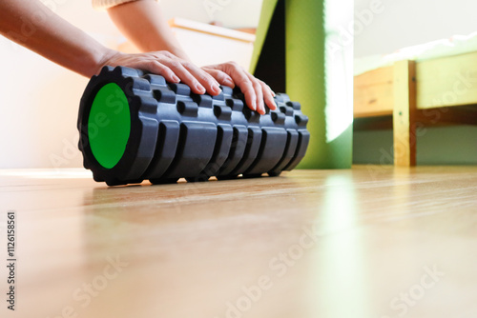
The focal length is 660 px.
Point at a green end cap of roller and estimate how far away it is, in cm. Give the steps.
Pixel: (109, 125)
Edges: (106, 168), (112, 83)
Size in the image = sqrt((112 - 106)^2 + (168 - 83)^2) = 85 px
Physical size ≈ 10.7 cm
Depth = focal length * physical size / size in the image = 660 * 10.7 / 85 = 83.1 cm
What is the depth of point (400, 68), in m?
1.654
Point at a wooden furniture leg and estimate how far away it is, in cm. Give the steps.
Pixel: (404, 113)
Edges: (404, 61), (404, 166)
Size in the image = 166 - 61 = 105 px
Physical size ≈ 26.3 cm
Depth = focal length * physical size / size in the image = 660 * 26.3 / 105 = 165.3 cm
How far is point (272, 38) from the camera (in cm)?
158.4
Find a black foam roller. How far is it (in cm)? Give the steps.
Pixel: (182, 131)
Edges: (77, 124), (306, 143)
Size in the image = sqrt((306 - 77)^2 + (143 - 124)^2) = 230 px
Physical size ≈ 29.2 cm
Depth = focal length * physical size / size in the image = 660 * 29.2 / 230 = 83.8 cm
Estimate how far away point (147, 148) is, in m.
0.785
